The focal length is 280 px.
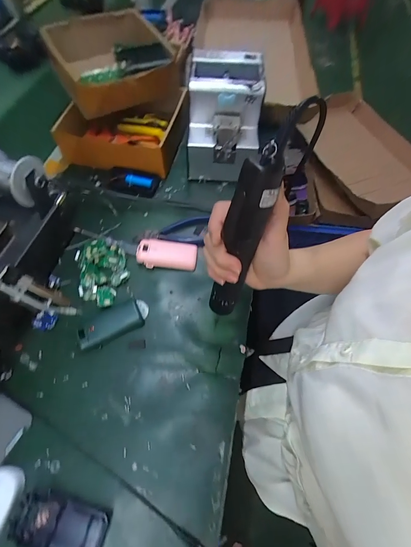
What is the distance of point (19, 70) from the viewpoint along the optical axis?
2.388ft

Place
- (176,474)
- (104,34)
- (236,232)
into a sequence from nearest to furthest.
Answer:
(236,232) < (176,474) < (104,34)

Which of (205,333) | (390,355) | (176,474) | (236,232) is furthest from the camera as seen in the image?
(205,333)

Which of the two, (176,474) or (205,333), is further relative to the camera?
(205,333)

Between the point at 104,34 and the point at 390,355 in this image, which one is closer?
the point at 390,355

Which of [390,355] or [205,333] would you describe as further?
[205,333]

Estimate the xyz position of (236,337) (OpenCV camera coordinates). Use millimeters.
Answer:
(43, 91, 397)

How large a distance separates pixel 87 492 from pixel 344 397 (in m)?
0.29

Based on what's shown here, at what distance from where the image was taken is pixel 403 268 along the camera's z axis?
263 millimetres

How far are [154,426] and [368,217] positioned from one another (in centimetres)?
84.3

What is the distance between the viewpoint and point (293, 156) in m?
1.07

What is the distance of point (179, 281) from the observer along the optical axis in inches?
17.31

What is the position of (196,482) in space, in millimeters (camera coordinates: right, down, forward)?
(-10, 235, 316)

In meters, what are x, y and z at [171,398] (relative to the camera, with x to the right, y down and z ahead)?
(-0.044, 0.159, 0.357)

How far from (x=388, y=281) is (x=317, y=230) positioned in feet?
2.26

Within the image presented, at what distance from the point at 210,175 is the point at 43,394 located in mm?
439

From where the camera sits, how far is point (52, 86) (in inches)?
22.18

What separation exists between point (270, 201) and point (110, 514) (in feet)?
1.21

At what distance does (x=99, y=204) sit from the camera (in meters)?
0.49

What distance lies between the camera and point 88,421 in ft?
1.13

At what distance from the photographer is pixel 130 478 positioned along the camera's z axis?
12.53 inches

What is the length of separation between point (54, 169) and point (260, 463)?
0.64 metres

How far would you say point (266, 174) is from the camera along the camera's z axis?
0.804ft
